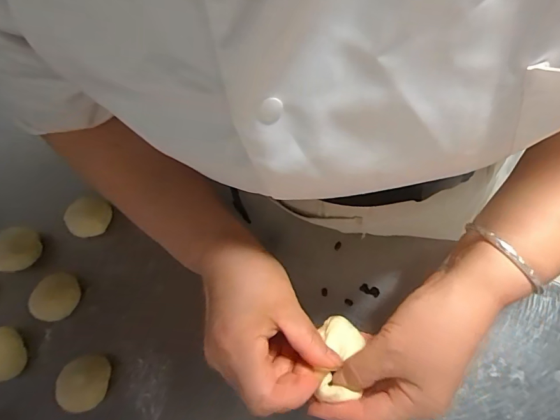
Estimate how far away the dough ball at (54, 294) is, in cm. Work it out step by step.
Edges: (29, 297), (81, 297)
Actual span ≈ 6.4 cm
Span in the image = 81 - 29 = 52 px
Focal length ≈ 390 px
Depth = focal length * actual span / span in the image = 390 * 6.4 / 52 = 48.0 cm
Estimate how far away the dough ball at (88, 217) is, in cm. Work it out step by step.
Edges: (63, 217), (112, 217)
Actual span ≈ 6.5 cm
Span in the image = 112 - 63 = 49 px
Depth = focal length * actual span / span in the image = 390 * 6.5 / 49 = 51.7 cm
